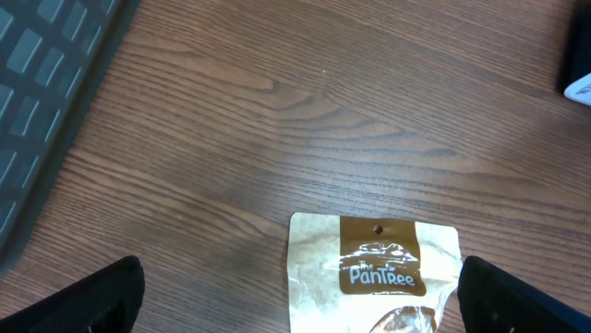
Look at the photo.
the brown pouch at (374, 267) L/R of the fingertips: Right
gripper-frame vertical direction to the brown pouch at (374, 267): Down
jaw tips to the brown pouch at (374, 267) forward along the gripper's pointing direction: 11 centimeters
